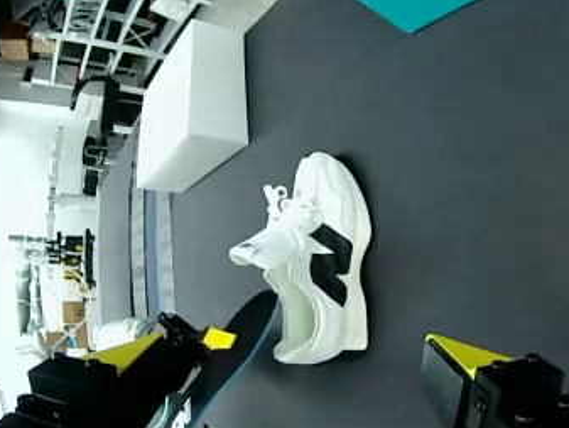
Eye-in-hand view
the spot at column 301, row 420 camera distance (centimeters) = 55.2
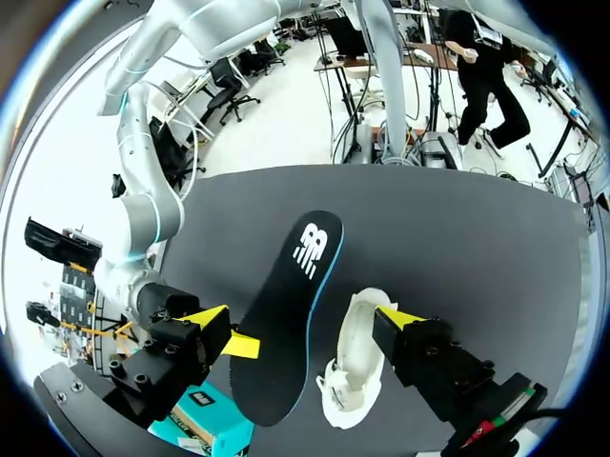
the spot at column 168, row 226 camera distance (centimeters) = 31.1
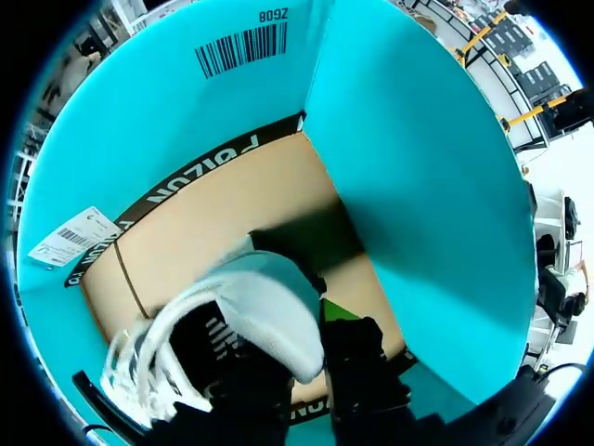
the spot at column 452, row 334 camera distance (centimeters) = 8.9
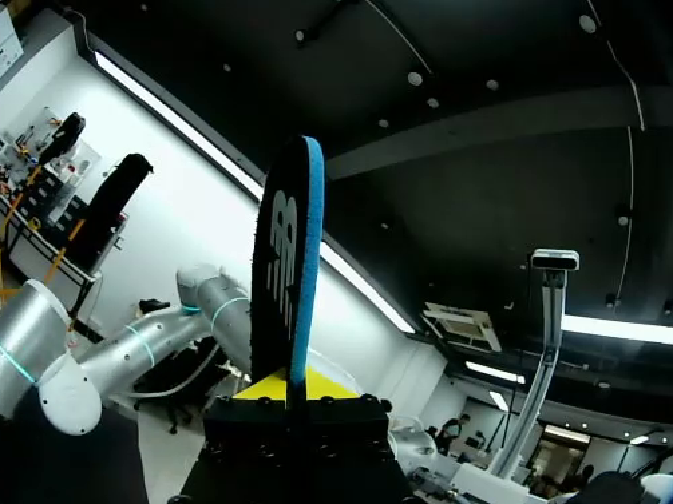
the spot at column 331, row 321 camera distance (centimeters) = 388.6
